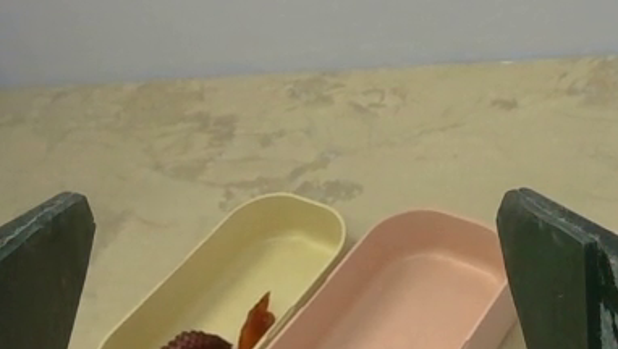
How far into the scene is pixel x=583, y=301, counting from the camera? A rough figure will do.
Roughly 11 centimetres.

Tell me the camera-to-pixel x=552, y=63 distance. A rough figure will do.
Roughly 63 centimetres.

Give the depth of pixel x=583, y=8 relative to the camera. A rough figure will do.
Roughly 60 centimetres.

